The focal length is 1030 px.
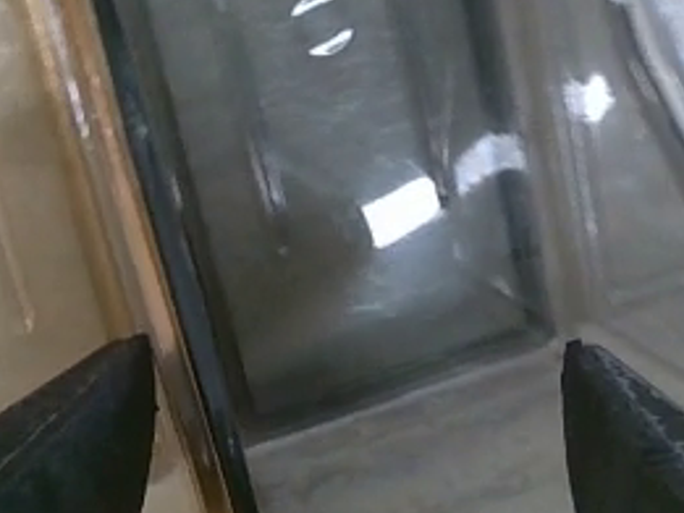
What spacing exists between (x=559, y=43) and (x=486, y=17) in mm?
17

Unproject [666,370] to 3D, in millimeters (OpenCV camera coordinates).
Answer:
(72, 25, 222)

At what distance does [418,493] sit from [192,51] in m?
0.10

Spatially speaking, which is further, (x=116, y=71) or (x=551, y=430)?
(x=551, y=430)

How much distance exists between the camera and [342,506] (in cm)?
20.9

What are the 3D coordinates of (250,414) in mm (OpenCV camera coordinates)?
(-17, 30, 200)

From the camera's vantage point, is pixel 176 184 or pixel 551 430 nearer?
pixel 176 184

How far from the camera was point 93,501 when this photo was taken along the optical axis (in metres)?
0.12

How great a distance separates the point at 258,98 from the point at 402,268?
44 mm

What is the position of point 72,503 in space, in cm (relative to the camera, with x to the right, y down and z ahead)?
(-2.9, 2.6, 11.3)

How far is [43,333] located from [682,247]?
131 millimetres

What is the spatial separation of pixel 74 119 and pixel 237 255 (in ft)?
0.12

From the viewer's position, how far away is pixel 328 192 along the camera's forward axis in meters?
0.19

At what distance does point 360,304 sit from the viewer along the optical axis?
0.20 meters

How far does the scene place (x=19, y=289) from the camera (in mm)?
183

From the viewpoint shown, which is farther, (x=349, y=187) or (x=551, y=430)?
(x=551, y=430)

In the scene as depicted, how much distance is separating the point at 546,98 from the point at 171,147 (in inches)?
2.90

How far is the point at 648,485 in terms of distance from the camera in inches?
3.83

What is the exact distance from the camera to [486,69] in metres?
0.20

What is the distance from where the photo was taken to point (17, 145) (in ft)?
0.58

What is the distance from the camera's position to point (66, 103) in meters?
0.18
